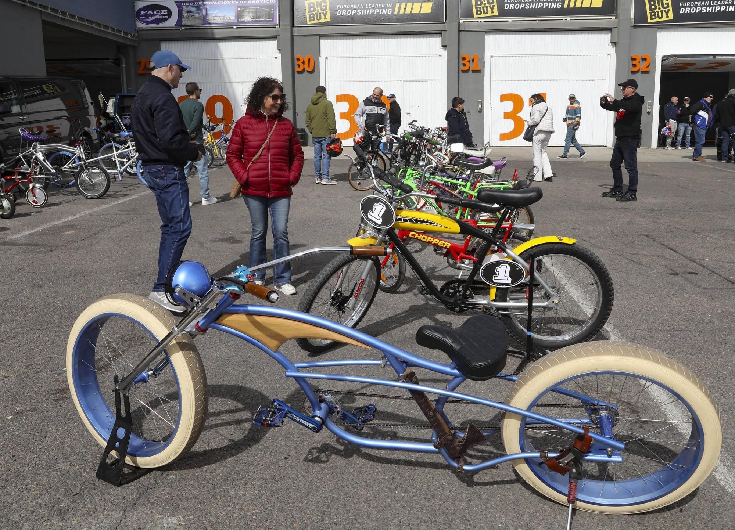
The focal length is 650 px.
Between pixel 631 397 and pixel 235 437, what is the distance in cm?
201

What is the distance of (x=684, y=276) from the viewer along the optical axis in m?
6.48

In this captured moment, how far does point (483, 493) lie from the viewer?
9.55ft

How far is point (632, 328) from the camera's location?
5.00m

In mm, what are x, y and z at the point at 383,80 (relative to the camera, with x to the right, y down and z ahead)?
(577, -6812, 24031)

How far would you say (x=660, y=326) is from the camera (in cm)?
504

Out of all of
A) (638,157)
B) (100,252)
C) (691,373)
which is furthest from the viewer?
(638,157)

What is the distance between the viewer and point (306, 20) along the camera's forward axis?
78.3 feet

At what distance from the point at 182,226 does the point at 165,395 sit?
212 cm

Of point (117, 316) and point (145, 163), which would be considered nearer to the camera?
point (117, 316)

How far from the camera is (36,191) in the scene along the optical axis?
11.0 m

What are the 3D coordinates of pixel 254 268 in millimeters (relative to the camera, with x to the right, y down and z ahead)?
(-503, 16, 2895)

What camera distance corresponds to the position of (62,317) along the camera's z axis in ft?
17.6

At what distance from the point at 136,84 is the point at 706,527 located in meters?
25.4

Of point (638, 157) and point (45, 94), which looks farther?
point (638, 157)

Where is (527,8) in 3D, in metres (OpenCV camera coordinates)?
(5.78, -9.25, 23.47)

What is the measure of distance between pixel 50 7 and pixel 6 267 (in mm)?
13238

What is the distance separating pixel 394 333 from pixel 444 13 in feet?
68.9

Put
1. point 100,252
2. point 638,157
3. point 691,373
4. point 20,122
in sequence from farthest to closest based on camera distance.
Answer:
point 638,157 → point 20,122 → point 100,252 → point 691,373

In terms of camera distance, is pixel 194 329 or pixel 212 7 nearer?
pixel 194 329

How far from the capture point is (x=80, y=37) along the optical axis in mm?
22516

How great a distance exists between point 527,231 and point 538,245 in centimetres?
147

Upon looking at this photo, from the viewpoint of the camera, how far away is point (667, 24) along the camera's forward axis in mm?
23297
